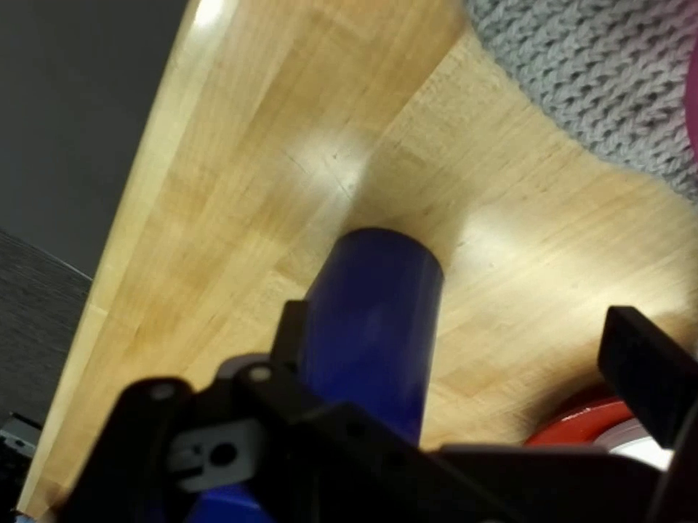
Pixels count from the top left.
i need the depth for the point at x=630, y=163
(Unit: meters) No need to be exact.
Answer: 0.20 m
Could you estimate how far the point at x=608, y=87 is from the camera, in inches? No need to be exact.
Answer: 7 in
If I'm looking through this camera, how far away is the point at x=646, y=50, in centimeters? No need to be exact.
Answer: 17 cm
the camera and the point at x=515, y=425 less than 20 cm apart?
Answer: no
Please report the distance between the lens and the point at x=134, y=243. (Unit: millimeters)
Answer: 354 mm
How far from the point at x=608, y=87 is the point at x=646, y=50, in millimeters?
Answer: 15 mm
